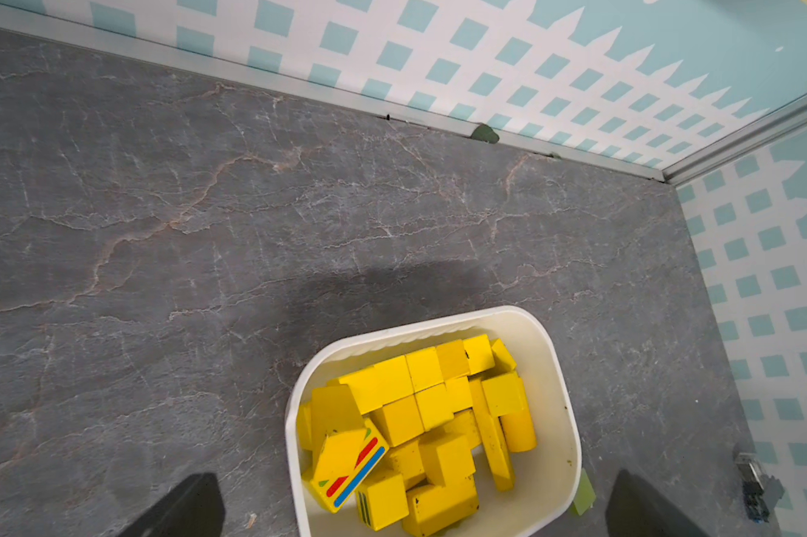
Is the yellow block at (440, 505) positioned on the left of my jaws? True or false?
False.

If the gripper has to avoid the yellow block at (440, 505), which way should it move vertically in the image, up or down?
Up.

